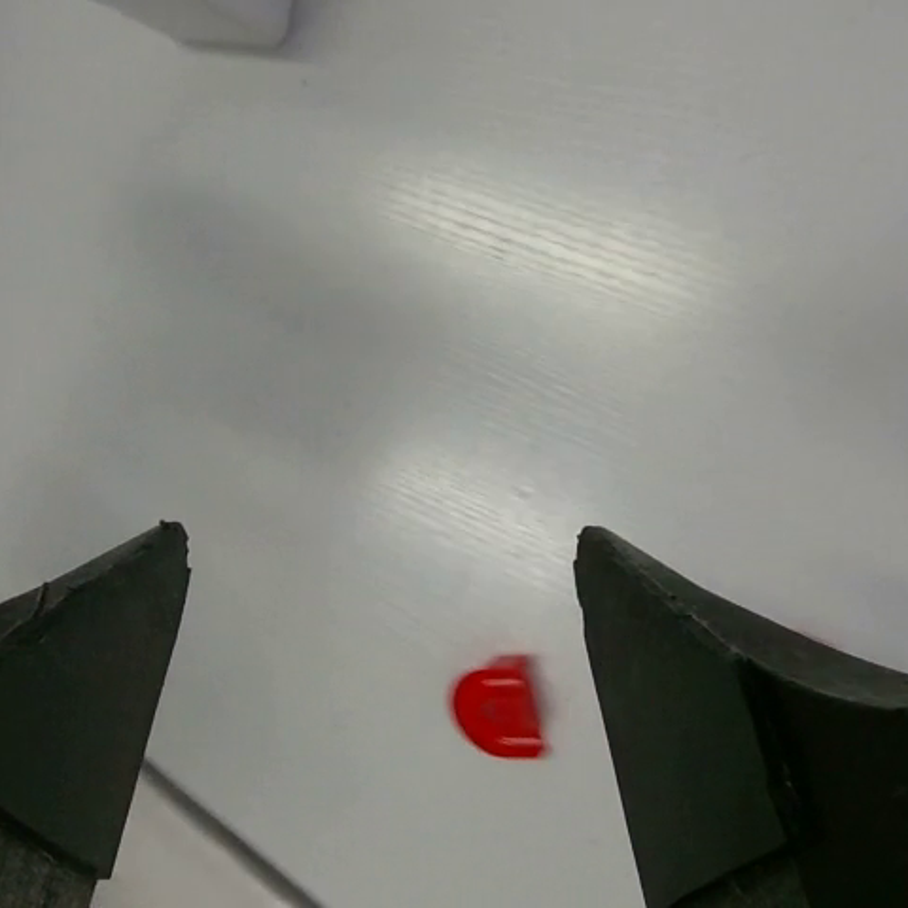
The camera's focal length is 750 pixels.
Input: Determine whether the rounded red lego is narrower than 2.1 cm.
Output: no
